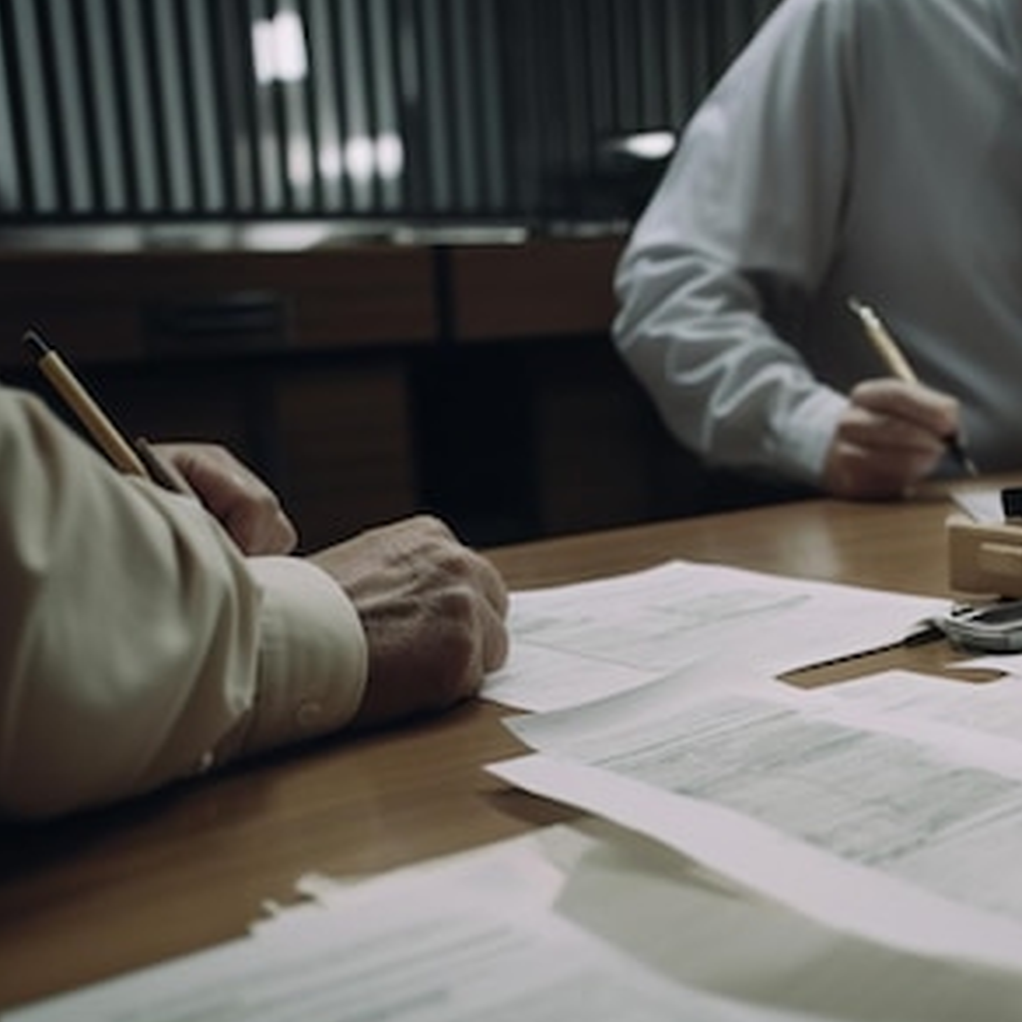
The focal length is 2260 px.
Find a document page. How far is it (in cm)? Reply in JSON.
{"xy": [929, 827], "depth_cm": 72.8}
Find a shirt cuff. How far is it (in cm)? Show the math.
Location: (302, 656)
Edges: (302, 740), (306, 561)
Apparent size = sqrt((306 - 302)^2 + (740 - 561)^2) = 179 px
Physical size ≈ 6.6 cm
Distance = focal length * physical size / apparent size = 2260 * 6.6 / 179 = 83.3 cm
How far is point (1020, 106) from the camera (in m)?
1.705
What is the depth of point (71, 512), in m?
0.710
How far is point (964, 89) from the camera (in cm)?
169.7
